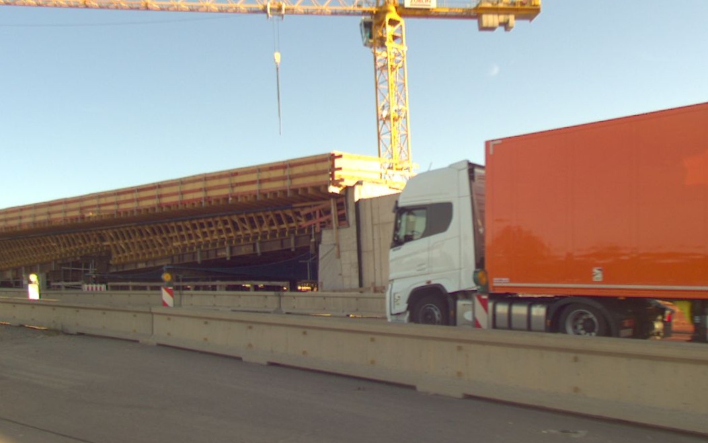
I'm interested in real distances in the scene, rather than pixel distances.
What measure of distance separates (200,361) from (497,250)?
6.27m

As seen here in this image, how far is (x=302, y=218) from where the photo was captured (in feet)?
105

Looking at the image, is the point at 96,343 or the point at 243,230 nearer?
the point at 96,343

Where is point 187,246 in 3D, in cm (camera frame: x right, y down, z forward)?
(-906, 134, 3611)

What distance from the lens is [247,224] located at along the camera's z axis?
32.3 meters

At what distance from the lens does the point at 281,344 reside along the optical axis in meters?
10.6

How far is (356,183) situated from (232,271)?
13297 millimetres

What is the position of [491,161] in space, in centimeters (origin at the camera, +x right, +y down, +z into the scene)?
(284, -120, 1413)

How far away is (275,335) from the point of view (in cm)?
1071

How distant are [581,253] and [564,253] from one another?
0.33 meters

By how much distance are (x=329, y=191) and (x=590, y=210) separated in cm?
1574

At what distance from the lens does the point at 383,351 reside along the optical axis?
8.81m

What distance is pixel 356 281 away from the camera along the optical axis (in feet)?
87.8

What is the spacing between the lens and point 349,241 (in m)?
27.2

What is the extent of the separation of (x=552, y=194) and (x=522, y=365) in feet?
20.6

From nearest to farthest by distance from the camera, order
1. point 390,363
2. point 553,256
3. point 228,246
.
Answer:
point 390,363 → point 553,256 → point 228,246

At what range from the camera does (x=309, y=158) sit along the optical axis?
90.5ft

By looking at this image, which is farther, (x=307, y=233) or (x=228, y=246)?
(x=228, y=246)

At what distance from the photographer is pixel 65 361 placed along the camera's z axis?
38.2 feet

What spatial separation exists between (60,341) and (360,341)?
30.2 feet

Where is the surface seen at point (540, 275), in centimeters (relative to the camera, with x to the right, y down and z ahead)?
(357, 100, 1295)

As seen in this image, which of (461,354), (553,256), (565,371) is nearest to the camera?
(565,371)

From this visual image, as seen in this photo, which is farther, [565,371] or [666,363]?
[565,371]
